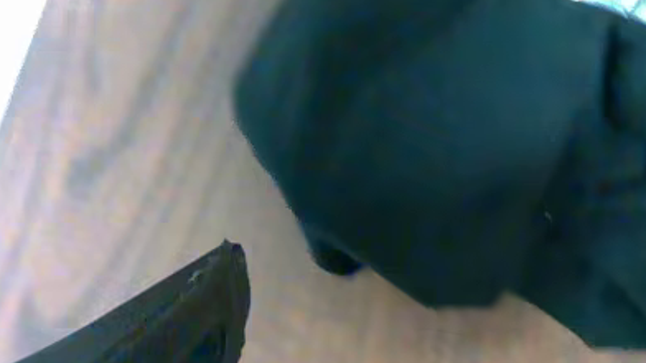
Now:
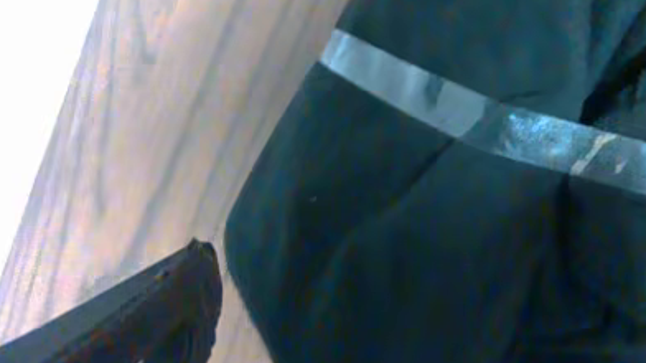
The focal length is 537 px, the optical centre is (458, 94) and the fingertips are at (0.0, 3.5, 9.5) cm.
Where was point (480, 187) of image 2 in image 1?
[521, 22]
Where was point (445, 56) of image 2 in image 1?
out of view
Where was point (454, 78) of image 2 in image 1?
out of view
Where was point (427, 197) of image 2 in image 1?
[462, 34]
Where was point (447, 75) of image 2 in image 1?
out of view
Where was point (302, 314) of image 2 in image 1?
[321, 159]
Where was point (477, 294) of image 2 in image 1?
[512, 138]
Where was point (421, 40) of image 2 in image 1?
out of view
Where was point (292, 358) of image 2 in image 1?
[308, 202]
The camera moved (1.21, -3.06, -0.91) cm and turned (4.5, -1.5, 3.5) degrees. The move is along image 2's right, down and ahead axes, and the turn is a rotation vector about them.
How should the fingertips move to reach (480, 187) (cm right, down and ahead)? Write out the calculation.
Match in image 1: (521, 22)
Lens distortion: small
Corrected for the turn = (521, 22) rotated by (-4.5, 1.5, -3.5) degrees = (532, 60)
Disparity in y = 60 - 187 = -127 px
Pixels from centre = 60 - 94 = -34 px
Depth = (focal length · move down - pixels from centre · move ahead) / disparity = (537 · (-3.06) - (-34) · (-0.91)) / (-127) = (-1643.22 - 30.94) / (-127) = -1674.16 / (-127) = 13.2 cm
Right of the camera = (x - centre x) · depth / focal length = (480 - 458) · 13.2 / 537 = 0.5 cm
Down from the camera = (y - centre y) · depth / focal length = (187 - 94) · 13.2 / 537 = 2.3 cm
Offset = (right, down, depth) - fingertips = (0.5, 2.3, 13.2) - (0.0, 3.5, 9.5) = (0.5, -1.2, 3.7) cm
Between the fingers? no
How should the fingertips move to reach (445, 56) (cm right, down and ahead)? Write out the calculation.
Match in image 1: out of view, so can't triangulate
Depth by eye ≈ 14.2 cm
Right of the camera = (x - centre x) · depth / focal length = (445 - 458) · 14.2 / 537 = -0.3 cm
Down from the camera = (y - centre y) · depth / focal length = (56 - 94) · 14.2 / 537 = -1.0 cm
Offset = (right, down, depth) - fingertips = (-0.3, -1.0, 14.2) - (0.0, 3.5, 9.5) = (-0.3, -4.5, 4.7) cm
Between the fingers? no
